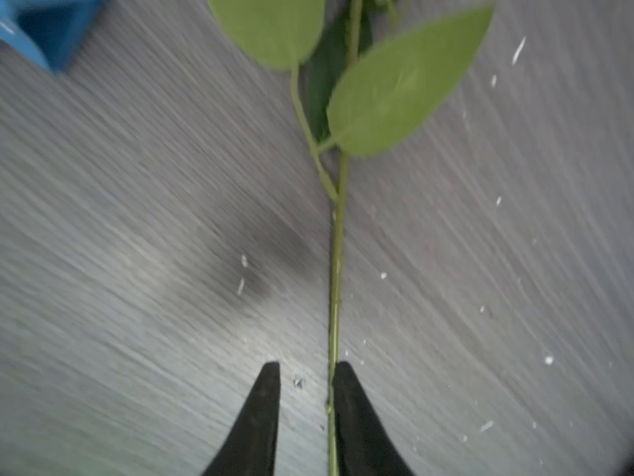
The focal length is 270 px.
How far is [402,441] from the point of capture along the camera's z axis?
0.165 m

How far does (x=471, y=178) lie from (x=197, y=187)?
131 mm

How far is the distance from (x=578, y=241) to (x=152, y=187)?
234 millimetres

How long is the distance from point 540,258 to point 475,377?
0.077m

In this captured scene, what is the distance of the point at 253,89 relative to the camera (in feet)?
0.333

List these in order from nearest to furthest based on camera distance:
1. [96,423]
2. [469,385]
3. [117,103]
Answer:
[117,103], [96,423], [469,385]

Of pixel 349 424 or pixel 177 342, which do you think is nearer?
pixel 349 424

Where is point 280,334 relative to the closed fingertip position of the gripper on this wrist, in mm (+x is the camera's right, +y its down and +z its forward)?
(-12, -5, 32)

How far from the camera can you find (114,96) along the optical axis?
0.294 feet

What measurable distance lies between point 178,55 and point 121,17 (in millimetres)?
20

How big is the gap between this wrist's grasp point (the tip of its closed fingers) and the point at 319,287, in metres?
0.042

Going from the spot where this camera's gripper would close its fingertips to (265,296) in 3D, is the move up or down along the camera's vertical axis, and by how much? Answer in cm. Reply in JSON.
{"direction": "up", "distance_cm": 2.3}

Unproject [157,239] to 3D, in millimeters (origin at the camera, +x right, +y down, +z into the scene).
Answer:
(-64, 1, 104)

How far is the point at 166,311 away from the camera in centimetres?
11.1

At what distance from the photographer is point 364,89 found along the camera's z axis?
0.309 feet

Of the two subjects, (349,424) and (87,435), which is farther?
(87,435)

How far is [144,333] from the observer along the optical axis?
110 mm

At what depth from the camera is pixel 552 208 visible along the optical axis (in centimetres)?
15.8

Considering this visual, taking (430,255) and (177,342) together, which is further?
(430,255)

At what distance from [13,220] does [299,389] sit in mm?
134

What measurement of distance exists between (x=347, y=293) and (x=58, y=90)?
0.135m

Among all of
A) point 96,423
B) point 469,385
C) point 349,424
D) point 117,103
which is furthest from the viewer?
point 469,385

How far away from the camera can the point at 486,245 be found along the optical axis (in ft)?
0.494

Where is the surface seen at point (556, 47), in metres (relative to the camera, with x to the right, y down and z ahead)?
(0.119, -0.089, 0.136)

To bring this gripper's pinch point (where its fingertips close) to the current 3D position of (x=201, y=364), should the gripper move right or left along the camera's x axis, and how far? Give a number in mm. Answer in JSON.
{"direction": "left", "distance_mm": 47}

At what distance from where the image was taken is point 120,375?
111mm

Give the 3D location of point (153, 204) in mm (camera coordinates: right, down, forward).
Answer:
(-64, -13, 101)
